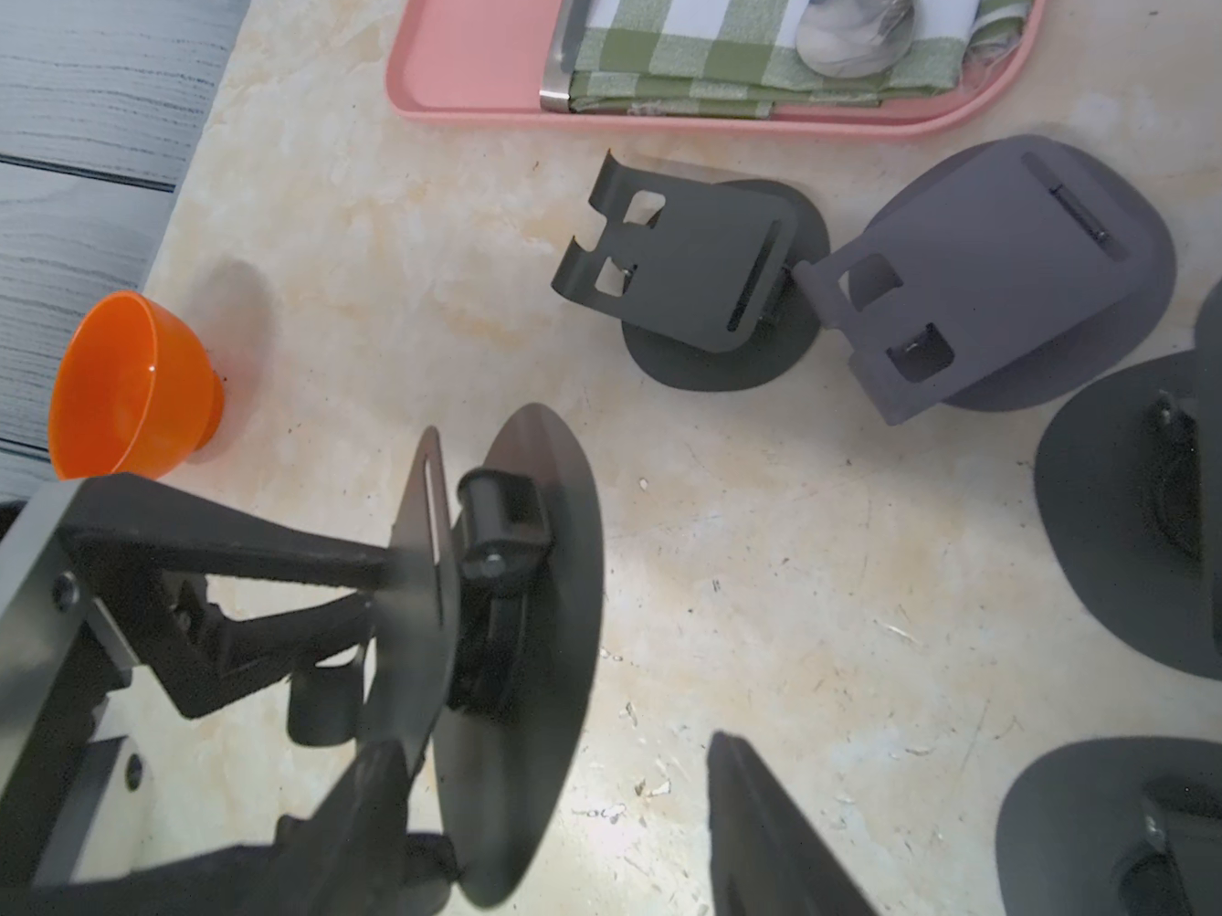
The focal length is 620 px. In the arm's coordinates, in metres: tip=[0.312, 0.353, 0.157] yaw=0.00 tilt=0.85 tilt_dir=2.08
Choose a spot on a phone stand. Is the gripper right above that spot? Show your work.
Phone stand: pixel (502, 628)
Spot straight below the gripper: (579, 745)
Gap right in the picture ~ -0.019 m
Gap up in the picture ~ 0.016 m
Picture right, in the arm's axes = (cos(yaw), sin(yaw)) = (cos(0.00), sin(0.00)) = (1.000, 0.000)
Picture up, in the arm's axes = (-sin(yaw), cos(yaw)) = (0.000, 1.000)
Move = gap right * picture right + gap up * picture up = -0.019 * (1.000, 0.000) + 0.016 * (0.000, 1.000) = (-0.019, 0.016) m
Goal = tip + move = (0.312, 0.353) + (-0.019, 0.016) = (0.293, 0.369) m
Length of the move = sqrt((-0.019)**2 + 0.016**2) = 0.025 m
Lined up (within 0.02 m)? 0.025 >= 0.02, so no
